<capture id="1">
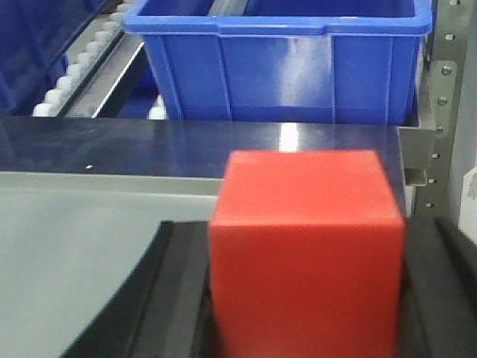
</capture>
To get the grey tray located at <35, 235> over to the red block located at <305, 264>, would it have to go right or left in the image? Right.
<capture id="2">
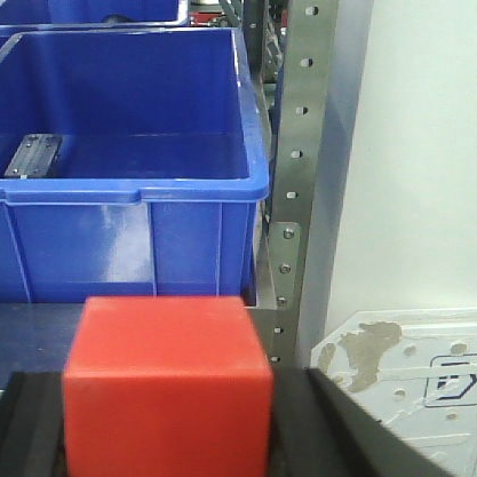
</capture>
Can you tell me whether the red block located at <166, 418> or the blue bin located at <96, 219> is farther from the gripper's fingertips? The blue bin.
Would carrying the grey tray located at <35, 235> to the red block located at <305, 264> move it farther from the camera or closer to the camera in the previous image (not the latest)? Closer.
